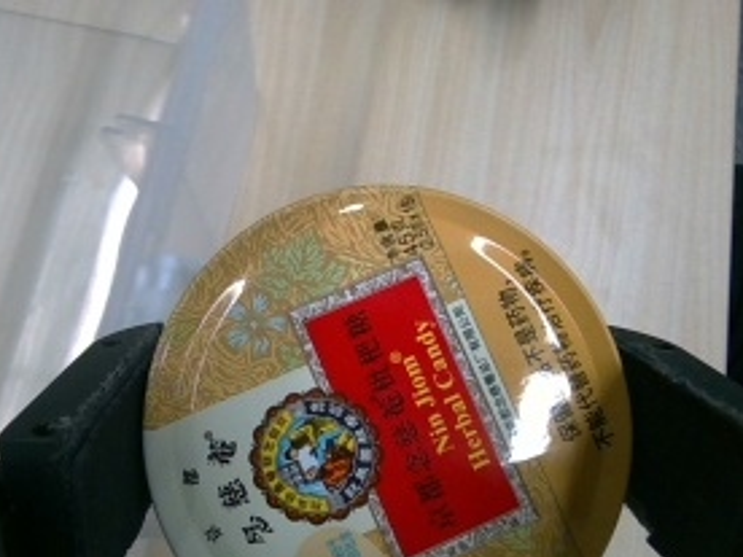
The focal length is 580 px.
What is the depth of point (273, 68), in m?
0.257
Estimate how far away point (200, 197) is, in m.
0.243
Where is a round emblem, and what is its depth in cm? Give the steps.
Position in the image: (316, 456)
Edges: (300, 395), (328, 518)
Apparent size = √((328 − 300)² + (518 − 395)²) = 126 px
Physical size ≈ 1.7 cm
Distance = focal length × physical size / apparent size = 580 × 1.7 / 126 = 7.8 cm
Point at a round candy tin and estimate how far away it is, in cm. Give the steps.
Position in the image: (386, 437)
Edges: (146, 414), (628, 414)
Apparent size = 628 − 146 = 482 px
Physical size ≈ 6.6 cm
Distance = focal length × physical size / apparent size = 580 × 6.6 / 482 = 7.9 cm
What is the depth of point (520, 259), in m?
0.081
